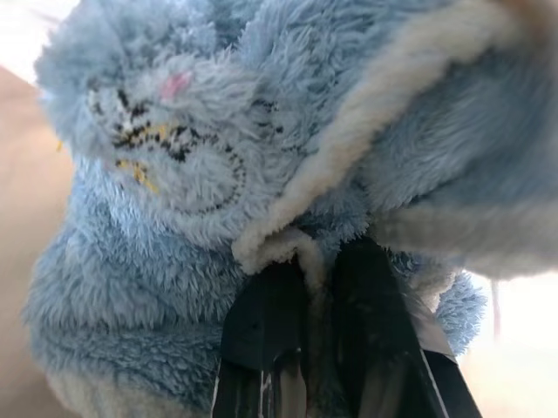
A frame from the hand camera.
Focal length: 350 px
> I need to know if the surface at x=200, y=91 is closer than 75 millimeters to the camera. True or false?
true
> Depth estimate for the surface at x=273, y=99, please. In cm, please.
approx. 6.1 centimeters
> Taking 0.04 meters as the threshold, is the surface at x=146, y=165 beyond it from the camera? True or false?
true
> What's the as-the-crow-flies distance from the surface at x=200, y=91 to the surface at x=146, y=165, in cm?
approx. 1.8 centimeters
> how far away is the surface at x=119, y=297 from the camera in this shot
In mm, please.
approx. 76 millimeters
